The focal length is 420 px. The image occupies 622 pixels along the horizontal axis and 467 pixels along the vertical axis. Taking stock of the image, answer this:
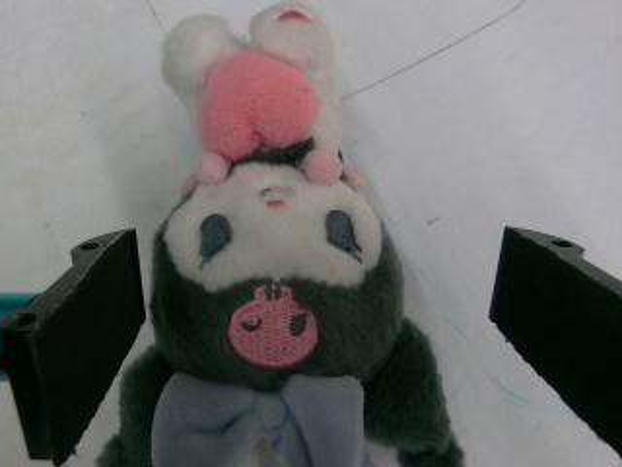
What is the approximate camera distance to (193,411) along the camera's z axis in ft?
0.299

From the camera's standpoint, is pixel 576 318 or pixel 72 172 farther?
pixel 72 172

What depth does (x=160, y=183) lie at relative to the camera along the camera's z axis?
14.9 cm

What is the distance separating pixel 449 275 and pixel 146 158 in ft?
0.375

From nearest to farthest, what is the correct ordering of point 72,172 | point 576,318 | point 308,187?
point 576,318 < point 308,187 < point 72,172

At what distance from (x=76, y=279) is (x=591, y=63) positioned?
186 mm

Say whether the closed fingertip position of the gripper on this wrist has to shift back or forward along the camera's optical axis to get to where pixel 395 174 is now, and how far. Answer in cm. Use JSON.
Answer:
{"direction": "forward", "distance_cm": 4.0}

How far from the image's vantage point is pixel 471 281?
0.144 metres

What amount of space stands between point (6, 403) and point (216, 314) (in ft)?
0.271

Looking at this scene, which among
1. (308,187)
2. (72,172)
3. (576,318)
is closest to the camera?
(576,318)

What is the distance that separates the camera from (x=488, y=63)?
164mm

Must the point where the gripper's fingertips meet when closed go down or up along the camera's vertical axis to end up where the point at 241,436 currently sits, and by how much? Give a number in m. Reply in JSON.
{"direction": "down", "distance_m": 0.038}

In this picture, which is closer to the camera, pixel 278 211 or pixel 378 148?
pixel 278 211

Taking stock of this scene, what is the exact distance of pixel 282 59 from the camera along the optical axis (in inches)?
4.01

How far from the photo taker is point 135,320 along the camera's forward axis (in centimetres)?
9.2

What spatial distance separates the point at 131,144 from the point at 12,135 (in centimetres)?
4.8

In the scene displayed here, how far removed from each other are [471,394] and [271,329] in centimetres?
7.9

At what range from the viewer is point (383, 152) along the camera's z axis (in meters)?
0.154

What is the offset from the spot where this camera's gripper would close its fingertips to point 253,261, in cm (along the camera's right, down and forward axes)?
(-1.1, 0.0, -2.1)

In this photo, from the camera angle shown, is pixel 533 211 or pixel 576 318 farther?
pixel 533 211

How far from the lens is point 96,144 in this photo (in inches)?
5.99

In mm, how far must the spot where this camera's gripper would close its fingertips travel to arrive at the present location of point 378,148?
61

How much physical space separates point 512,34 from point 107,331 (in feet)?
0.569

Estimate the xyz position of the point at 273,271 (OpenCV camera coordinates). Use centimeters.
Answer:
(-0.8, 0.8, 9.2)

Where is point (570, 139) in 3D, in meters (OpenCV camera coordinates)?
(0.091, -0.033, 0.157)

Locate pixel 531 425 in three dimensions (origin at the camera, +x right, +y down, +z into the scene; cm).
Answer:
(6.6, 5.8, 13.4)

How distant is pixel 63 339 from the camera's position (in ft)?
0.214
